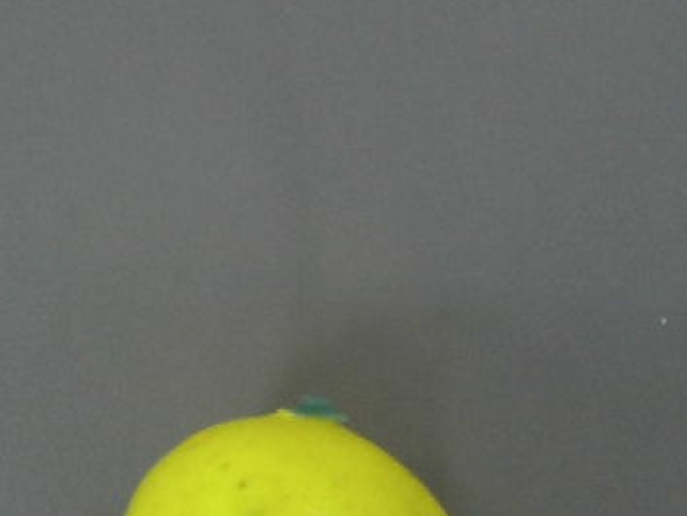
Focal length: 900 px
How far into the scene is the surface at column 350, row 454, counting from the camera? About 5.8 inches.
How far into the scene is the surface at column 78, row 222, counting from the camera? About 6.8 inches.
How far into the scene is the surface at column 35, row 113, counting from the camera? About 6.8 inches.
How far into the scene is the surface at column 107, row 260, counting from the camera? About 6.9 inches.
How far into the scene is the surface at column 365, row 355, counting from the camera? About 6.9 inches.
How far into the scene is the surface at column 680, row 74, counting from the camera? About 7.2 inches.
